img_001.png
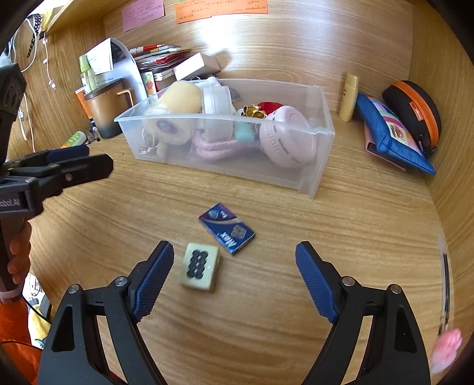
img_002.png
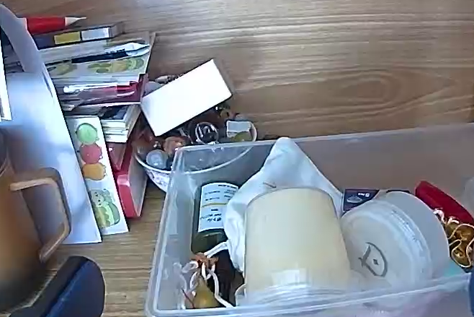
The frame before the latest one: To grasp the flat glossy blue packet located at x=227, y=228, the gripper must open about 27 mm.
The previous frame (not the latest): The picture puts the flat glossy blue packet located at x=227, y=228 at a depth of 154 mm.
